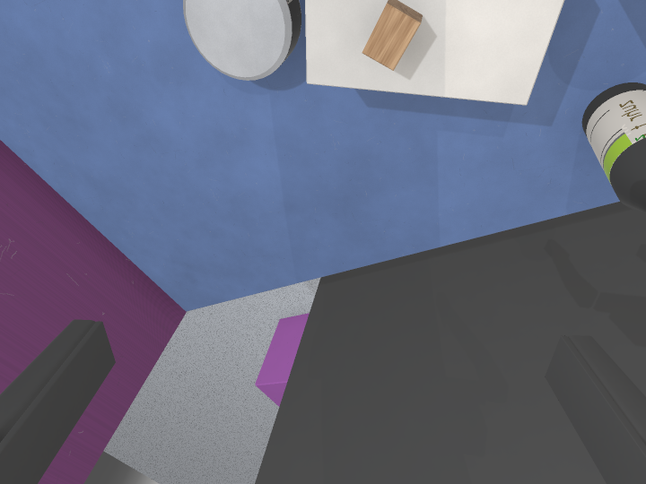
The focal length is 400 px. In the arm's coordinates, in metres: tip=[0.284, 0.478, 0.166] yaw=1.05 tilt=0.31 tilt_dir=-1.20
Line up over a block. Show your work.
Block: pixel (392, 33)
Where the gripper would land: (402, 58)
Offset right in the image ≈ -0.006 m
Offset up in the image ≈ 0.019 m
Image right, in the arm's axes = (cos(yaw), sin(yaw)) = (cos(1.05), sin(1.05)) = (0.498, 0.867)
Image up, in the arm's axes = (-sin(yaw), cos(yaw)) = (-0.867, 0.498)
Move = offset right · image right + offset up · image up = -0.006 · (0.498, 0.867) + 0.019 · (-0.867, 0.498) = (-0.019, 0.004) m
Target = tip + move = (0.284, 0.478) + (-0.019, 0.004) = (0.265, 0.482) m
Length of the move = √((-0.019)² + 0.004²) = 0.019 m
Lined up to begin with (within 0.02 m)? 0.019 < 0.02, so yes
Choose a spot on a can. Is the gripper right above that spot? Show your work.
Can: pixel (244, 34)
Where the gripper would land: (402, 58)
Offset right in the image ≈ -0.120 m
Offset up in the image ≈ -0.004 m
Image right, in the arm's axes = (cos(yaw), sin(yaw)) = (cos(1.05), sin(1.05)) = (0.498, 0.867)
Image up, in the arm's axes = (-sin(yaw), cos(yaw)) = (-0.867, 0.498)
Move = offset right · image right + offset up · image up = -0.120 · (0.498, 0.867) + (-0.004) · (-0.867, 0.498) = (-0.056, -0.106) m
Target = tip + move = (0.284, 0.478) + (-0.056, -0.106) = (0.228, 0.372) m
Length of the move = √((-0.056)² + (-0.106)²) = 0.120 m
Lined up (within 0.02 m)? 0.120 ≥ 0.02, so no
